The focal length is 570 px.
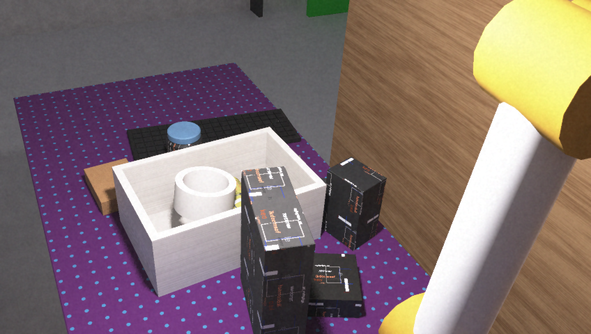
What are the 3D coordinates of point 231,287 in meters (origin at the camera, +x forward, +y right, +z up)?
(0.909, -0.103, -0.194)

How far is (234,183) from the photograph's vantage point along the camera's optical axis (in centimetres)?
94.2

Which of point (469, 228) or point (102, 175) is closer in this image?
point (469, 228)

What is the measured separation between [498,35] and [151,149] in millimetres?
857

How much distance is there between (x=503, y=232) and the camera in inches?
19.74

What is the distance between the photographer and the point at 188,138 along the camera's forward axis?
3.461ft

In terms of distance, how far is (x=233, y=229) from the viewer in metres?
0.89

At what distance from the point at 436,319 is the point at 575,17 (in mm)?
323

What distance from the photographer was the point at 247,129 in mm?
1261

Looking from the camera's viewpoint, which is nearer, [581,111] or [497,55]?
[581,111]

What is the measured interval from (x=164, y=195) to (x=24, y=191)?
1698 millimetres

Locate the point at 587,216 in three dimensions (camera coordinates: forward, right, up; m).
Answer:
(1.076, 0.555, -0.093)

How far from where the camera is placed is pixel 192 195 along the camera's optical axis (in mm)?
891

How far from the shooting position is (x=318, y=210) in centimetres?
97.2

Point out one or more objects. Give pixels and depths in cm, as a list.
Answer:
- box [274, 252]: 67.7 cm

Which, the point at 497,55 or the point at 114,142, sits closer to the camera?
the point at 497,55

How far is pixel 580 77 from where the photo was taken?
390 mm

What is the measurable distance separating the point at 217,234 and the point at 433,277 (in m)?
0.39
